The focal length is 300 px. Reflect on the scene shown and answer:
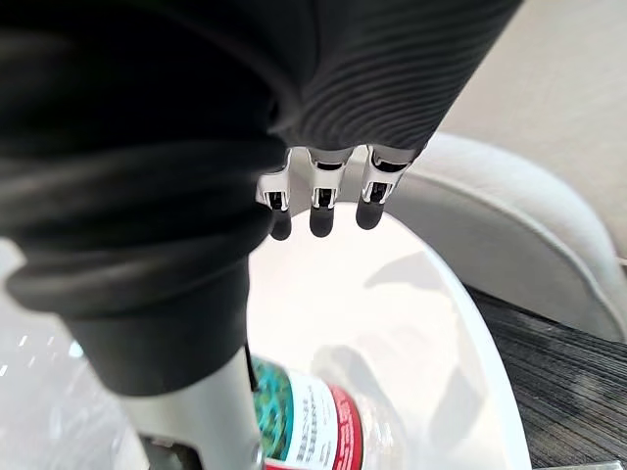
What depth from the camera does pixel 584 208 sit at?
11.08 inches

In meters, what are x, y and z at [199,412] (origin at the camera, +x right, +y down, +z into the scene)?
(-0.023, 0.037, 0.065)

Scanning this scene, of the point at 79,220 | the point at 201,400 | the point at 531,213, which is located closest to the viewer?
the point at 79,220

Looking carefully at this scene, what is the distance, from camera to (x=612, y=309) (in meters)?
0.325

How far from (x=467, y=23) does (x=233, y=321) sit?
74 millimetres

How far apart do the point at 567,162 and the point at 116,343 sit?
0.403m

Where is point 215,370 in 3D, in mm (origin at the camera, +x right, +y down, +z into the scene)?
(-19, 27, 63)

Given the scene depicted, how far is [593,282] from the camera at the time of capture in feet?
0.977

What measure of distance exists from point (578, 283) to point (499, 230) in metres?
0.112

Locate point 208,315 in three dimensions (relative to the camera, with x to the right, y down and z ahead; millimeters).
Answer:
(-19, 13, 57)

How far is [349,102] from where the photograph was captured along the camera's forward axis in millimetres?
67

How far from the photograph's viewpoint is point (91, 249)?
0.046 meters

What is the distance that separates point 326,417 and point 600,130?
37.1 centimetres

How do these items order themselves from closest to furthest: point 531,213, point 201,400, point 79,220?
point 79,220 → point 201,400 → point 531,213

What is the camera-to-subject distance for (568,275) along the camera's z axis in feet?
0.955

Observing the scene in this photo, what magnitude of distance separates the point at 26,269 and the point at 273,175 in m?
0.098

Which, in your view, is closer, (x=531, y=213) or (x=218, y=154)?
(x=218, y=154)

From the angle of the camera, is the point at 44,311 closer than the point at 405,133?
Yes

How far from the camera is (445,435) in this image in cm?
16.6

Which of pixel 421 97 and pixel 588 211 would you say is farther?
pixel 588 211

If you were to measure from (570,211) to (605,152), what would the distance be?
0.208ft

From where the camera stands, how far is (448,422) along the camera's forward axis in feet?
0.552

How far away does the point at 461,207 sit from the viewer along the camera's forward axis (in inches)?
10.70
